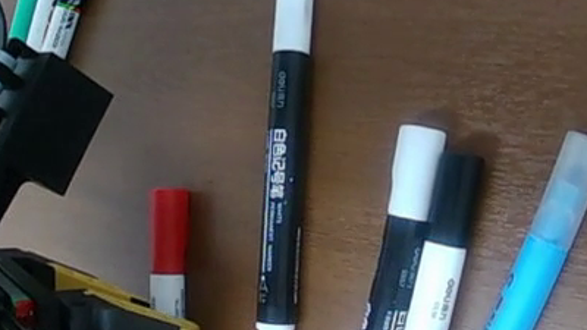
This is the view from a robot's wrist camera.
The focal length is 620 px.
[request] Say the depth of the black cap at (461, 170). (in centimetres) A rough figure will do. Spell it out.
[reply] Twenty centimetres
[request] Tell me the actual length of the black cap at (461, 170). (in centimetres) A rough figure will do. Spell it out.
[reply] Three centimetres
